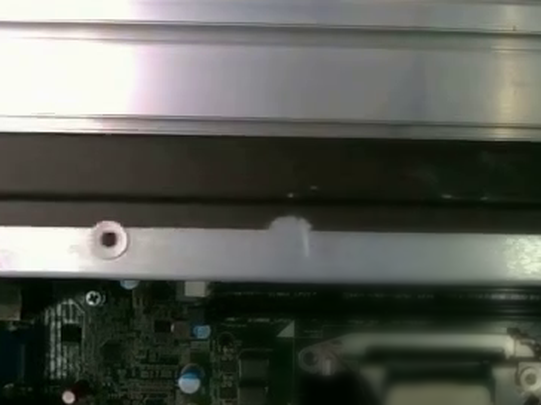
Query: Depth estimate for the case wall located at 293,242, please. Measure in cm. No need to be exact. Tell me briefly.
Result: It's 8 cm away.
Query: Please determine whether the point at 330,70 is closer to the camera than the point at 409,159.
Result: No
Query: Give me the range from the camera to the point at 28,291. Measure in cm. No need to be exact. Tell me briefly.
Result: Maybe 21 cm.
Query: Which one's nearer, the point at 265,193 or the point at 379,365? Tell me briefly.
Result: The point at 265,193 is closer.
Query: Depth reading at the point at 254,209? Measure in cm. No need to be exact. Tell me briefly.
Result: 8 cm.
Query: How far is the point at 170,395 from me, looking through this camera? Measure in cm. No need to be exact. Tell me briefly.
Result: It's about 23 cm away.
